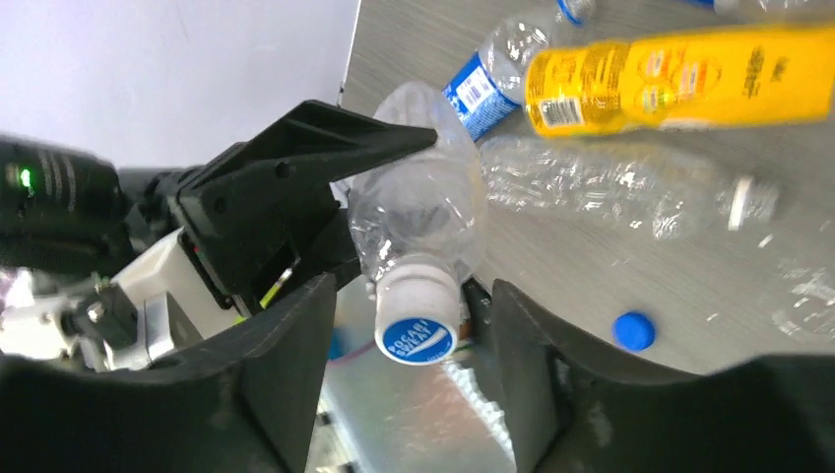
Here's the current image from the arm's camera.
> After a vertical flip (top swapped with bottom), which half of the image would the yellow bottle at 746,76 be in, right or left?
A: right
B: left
A
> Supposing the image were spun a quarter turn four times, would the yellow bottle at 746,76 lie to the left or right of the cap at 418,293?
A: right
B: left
A
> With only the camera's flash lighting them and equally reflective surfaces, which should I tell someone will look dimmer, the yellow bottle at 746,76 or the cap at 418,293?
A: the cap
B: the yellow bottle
B
